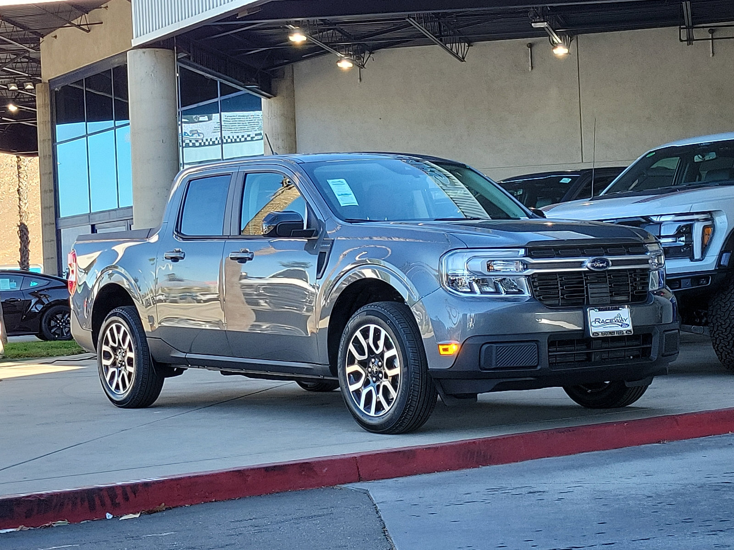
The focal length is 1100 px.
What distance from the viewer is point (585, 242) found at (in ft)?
21.1

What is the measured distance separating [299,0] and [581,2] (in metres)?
5.91

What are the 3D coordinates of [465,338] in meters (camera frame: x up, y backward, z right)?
(-0.35, -6.17, 0.55)

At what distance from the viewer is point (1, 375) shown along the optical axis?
12.4 metres

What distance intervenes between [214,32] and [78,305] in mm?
18762

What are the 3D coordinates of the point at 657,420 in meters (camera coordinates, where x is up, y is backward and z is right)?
(-0.88, -6.71, 1.76)

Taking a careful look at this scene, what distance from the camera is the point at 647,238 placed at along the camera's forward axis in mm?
6914

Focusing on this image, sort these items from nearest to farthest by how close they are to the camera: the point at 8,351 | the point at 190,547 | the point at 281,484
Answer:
the point at 190,547
the point at 281,484
the point at 8,351

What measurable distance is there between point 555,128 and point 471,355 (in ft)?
77.3

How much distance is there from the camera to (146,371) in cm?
862

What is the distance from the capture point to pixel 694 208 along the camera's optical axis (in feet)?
28.4

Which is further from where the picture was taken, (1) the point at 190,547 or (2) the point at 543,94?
(2) the point at 543,94

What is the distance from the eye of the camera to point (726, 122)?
27391 mm

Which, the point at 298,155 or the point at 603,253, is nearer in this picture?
the point at 603,253

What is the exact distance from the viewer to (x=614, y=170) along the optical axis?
45.4ft

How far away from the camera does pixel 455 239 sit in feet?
20.9

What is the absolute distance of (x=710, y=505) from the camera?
187 inches

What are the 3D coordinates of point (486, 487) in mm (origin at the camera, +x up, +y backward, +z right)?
(-1059, -5488, 592)

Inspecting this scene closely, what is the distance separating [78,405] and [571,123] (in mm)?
21588

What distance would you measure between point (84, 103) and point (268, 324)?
96.8 feet

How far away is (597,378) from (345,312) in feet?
5.42

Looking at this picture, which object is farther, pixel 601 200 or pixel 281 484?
pixel 601 200

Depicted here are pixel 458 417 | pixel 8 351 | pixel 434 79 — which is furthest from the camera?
pixel 434 79
